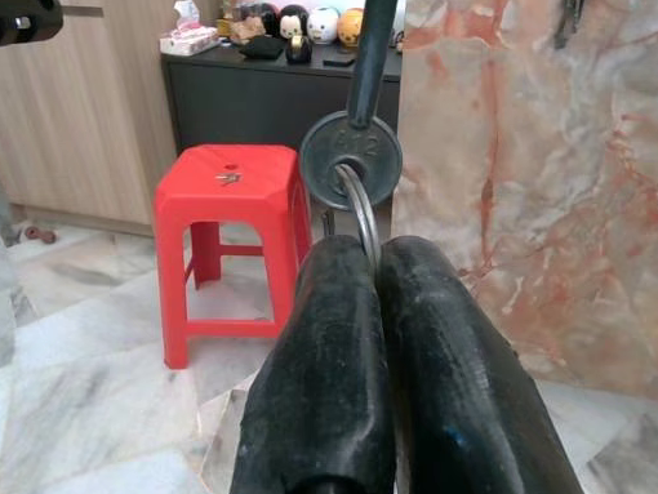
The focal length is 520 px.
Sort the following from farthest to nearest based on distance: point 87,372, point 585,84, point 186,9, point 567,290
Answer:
point 186,9
point 87,372
point 567,290
point 585,84

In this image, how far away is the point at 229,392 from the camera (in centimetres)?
117.5

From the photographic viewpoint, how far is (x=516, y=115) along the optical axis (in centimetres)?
69.9

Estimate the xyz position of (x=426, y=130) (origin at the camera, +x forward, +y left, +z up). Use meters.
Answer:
(0.746, -0.143, 0.171)

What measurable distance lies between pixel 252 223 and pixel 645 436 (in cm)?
91.4

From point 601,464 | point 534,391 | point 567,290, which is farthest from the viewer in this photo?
point 601,464

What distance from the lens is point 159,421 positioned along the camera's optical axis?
3.651 ft

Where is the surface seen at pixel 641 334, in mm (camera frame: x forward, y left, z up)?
(792, -491, -137)

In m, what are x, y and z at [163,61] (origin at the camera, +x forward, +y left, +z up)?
(1.489, 0.472, 0.534)

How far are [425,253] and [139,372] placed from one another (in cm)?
125.1

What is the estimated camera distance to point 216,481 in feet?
3.299

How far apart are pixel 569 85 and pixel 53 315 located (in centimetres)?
131.4

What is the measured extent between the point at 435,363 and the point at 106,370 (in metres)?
1.300

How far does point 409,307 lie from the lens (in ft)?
0.233

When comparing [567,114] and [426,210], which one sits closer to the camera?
[567,114]

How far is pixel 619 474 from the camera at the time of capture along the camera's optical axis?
0.979 m

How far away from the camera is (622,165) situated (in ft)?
2.257

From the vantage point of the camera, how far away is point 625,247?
2.420 feet

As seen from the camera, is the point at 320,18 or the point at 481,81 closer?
the point at 481,81

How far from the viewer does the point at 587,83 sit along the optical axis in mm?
654

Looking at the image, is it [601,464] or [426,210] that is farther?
[601,464]

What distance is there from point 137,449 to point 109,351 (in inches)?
11.80

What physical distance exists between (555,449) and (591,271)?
2.622 ft
